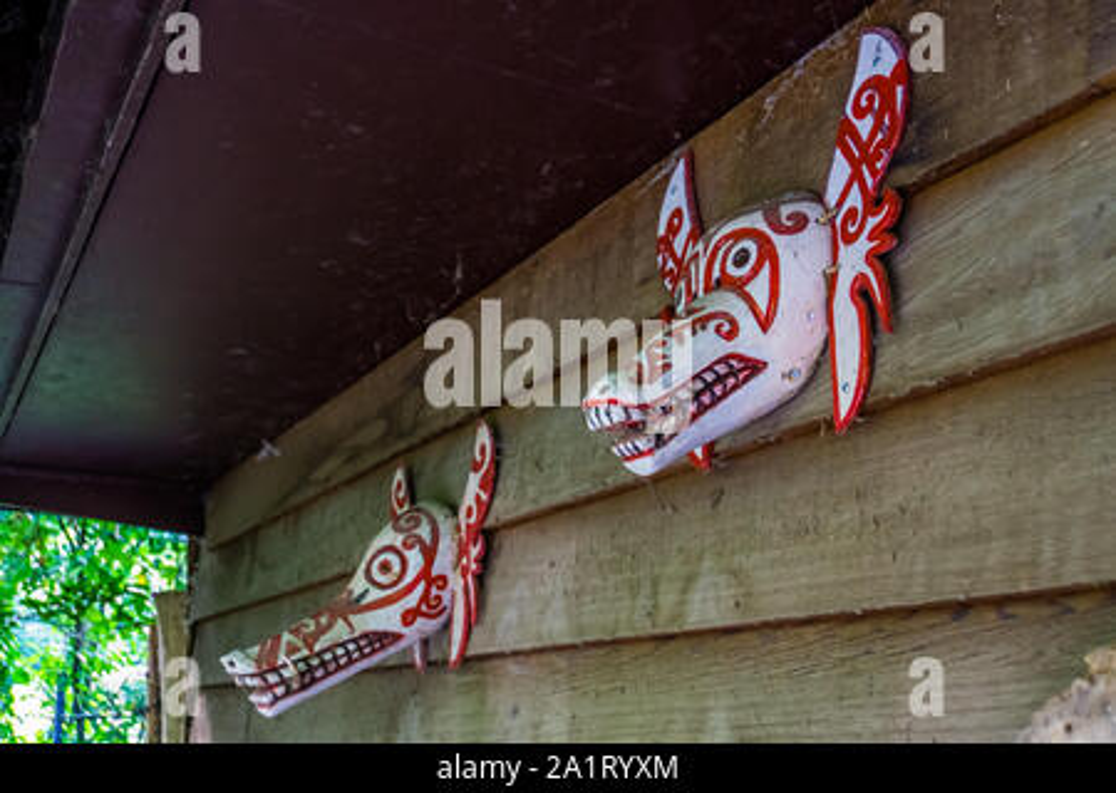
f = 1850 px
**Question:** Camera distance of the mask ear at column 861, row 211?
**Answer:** 1.40 m

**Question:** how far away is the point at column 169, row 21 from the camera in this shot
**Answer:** 1.46 m

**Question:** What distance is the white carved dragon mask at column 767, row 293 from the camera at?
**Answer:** 1.43 m

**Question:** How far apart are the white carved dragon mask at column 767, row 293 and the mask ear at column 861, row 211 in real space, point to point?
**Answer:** 0.10 m

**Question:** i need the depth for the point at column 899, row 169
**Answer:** 1.38 m

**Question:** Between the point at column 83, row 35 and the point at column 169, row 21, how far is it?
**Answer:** 0.08 m

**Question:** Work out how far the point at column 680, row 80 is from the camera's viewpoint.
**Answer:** 1.56 m

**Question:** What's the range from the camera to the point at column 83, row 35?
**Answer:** 1.48 m

